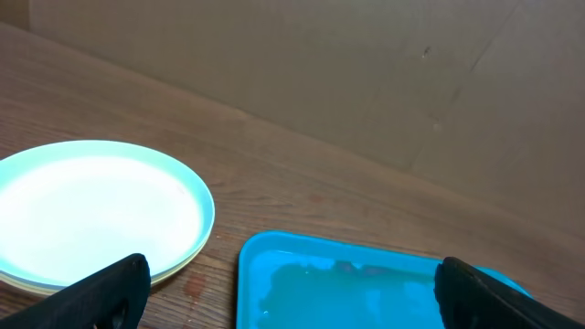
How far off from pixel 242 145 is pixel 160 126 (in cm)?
12.7

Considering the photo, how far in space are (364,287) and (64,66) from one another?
57.0cm

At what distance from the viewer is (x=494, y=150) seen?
62.6cm

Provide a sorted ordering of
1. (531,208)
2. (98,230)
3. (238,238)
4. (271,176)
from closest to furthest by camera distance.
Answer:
(98,230), (238,238), (271,176), (531,208)

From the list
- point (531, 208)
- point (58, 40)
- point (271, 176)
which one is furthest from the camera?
point (531, 208)

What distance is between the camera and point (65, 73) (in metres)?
0.468

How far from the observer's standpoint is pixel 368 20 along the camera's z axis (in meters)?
0.517

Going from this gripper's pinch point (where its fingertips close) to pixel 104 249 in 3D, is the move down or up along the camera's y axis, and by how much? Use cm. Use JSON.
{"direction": "down", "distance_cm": 3.7}

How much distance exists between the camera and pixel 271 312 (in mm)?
264

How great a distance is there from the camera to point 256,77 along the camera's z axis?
574 millimetres

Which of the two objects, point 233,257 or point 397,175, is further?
point 397,175

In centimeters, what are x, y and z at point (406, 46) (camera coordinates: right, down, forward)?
(20.3, -21.7, 53.4)

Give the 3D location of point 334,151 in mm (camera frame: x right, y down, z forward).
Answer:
(81, -30, 609)

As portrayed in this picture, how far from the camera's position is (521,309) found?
0.205 ft

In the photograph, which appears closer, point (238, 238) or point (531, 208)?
point (238, 238)

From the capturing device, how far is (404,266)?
381 mm

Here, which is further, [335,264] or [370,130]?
[370,130]

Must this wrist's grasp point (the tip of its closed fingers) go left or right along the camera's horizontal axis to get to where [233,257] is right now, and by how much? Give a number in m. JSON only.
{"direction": "left", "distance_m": 0.060}

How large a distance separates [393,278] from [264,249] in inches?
6.51

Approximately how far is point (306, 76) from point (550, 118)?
0.496 meters

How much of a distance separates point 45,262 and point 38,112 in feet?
0.785

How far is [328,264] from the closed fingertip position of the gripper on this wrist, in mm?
258

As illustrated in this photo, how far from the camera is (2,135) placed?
0.314 m

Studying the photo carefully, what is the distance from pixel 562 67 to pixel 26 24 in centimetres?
99.2

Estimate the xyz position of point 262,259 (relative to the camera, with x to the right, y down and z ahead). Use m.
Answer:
(-0.033, 0.097, 0.309)

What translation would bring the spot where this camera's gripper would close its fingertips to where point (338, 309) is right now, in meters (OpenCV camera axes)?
(0.045, 0.108, 0.197)

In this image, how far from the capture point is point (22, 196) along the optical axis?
256 mm
